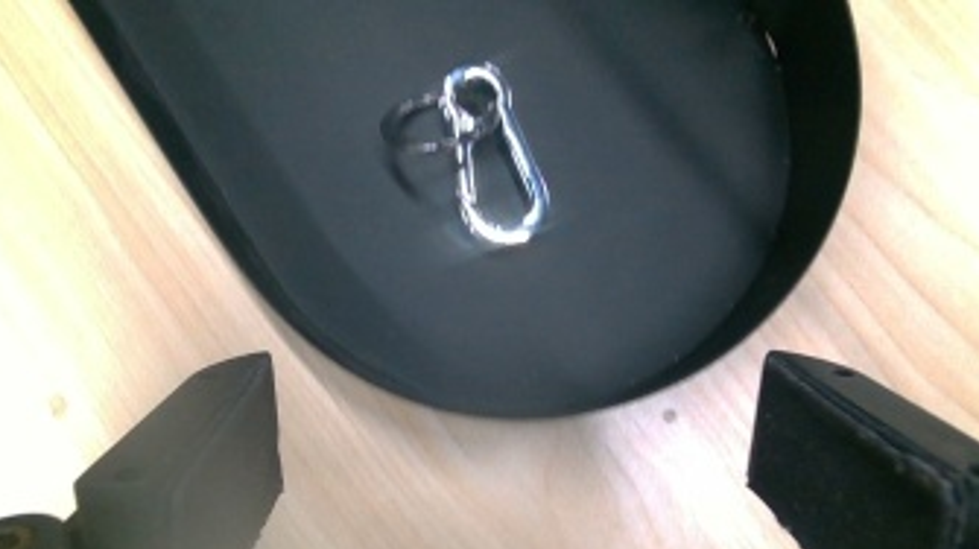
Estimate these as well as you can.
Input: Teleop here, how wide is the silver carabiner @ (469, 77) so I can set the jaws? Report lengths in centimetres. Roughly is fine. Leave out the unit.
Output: 2
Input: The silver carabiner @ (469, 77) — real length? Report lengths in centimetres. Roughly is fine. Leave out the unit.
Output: 5
